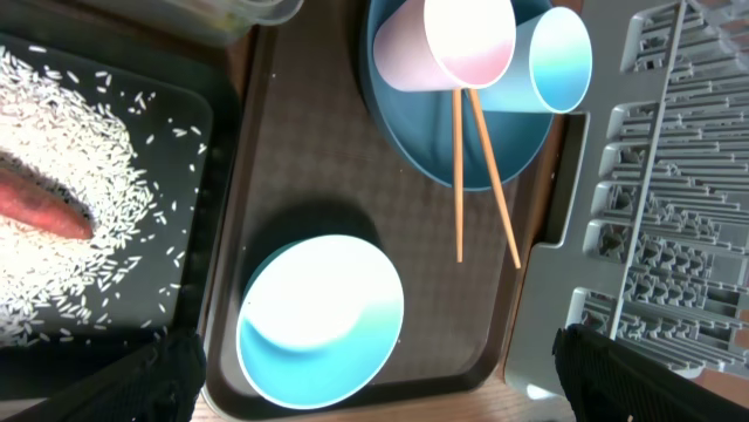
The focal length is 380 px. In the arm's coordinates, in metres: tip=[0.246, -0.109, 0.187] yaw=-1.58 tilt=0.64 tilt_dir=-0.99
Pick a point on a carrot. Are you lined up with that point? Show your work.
Carrot: at (29, 205)
Where the gripper would land if lowered vertically: (228, 233)
Error right in the picture ≈ -0.096 m
Error up in the picture ≈ 0.024 m
Picture right, in the arm's axes = (cos(yaw), sin(yaw)) = (cos(-1.58), sin(-1.58)) = (-0.009, -1.000)
Picture up, in the arm's axes = (-sin(yaw), cos(yaw)) = (1.000, -0.009)
Move = error right × picture right + error up × picture up = -0.096 × (-0.009, -1.000) + 0.024 × (1.000, -0.009) = (0.025, 0.096) m
New position = tip + move = (0.246, -0.109) + (0.025, 0.096) = (0.271, -0.013) m
Length of the move = √(0.025² + 0.096²) = 0.099 m
Lined up (within 0.02 m)? 0.099 ≥ 0.02, so no
